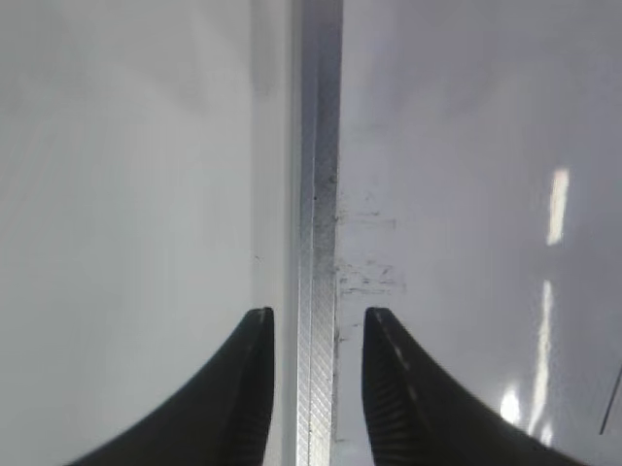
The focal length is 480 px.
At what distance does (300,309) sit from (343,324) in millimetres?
20

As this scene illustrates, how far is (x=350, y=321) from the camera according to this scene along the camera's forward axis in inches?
8.12

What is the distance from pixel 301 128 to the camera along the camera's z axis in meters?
0.191

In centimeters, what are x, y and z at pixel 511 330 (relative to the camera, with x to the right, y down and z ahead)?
(9.6, 5.4, 22.9)

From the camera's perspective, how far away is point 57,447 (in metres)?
0.191

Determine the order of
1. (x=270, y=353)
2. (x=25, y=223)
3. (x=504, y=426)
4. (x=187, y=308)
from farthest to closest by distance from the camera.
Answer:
(x=187, y=308)
(x=25, y=223)
(x=270, y=353)
(x=504, y=426)

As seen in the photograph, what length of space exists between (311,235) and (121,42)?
10.1 centimetres

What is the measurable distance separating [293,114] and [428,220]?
0.242 ft

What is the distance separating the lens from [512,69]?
0.679 feet

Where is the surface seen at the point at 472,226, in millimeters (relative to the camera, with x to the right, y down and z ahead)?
(72, 4, 214)

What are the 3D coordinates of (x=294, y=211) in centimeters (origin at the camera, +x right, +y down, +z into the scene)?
(-0.7, -0.2, 19.7)

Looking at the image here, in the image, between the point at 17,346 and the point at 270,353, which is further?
the point at 17,346

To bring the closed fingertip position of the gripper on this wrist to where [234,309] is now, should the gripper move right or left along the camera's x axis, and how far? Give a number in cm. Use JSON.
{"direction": "left", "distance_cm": 3.5}

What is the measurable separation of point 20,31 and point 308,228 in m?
0.124

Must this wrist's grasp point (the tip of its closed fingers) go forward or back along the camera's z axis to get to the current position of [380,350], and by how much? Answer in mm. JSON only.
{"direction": "back", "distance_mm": 24}

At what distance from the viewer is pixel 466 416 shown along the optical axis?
0.073 meters

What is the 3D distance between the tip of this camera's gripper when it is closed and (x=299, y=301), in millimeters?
82

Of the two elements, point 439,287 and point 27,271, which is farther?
point 439,287

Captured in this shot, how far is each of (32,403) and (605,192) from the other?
0.265 metres

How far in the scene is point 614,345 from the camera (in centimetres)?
24.8

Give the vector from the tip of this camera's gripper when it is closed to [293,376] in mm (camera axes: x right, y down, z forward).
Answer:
(-11, 34, 88)

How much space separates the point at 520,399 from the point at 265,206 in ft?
0.525

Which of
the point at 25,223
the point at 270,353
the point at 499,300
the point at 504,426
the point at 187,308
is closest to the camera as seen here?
the point at 504,426

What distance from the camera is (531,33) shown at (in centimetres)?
20.7

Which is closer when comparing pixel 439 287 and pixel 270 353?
pixel 270 353

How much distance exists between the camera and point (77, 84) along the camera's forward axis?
0.173 metres

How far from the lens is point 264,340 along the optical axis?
0.324 ft
